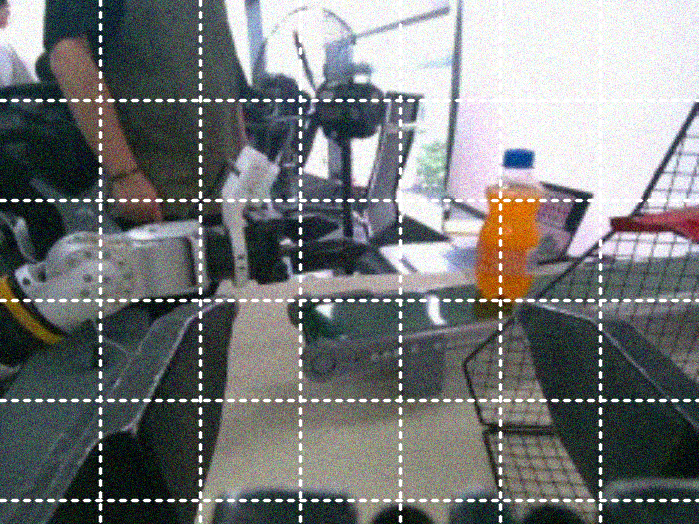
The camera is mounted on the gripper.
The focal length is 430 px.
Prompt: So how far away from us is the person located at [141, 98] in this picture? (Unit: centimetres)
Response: 91.9 centimeters

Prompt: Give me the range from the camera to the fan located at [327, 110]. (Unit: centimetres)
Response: 103.1 centimeters

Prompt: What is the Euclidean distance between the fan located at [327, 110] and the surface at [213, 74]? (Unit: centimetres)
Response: 27.1 centimeters

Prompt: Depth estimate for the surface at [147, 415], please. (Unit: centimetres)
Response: 5.8 centimeters

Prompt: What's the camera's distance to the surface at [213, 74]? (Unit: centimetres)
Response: 97.4 centimeters

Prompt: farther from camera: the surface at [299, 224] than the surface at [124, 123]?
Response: no

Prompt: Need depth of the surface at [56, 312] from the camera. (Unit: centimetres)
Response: 30.2 centimeters

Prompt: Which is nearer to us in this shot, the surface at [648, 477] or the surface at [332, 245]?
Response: the surface at [648, 477]

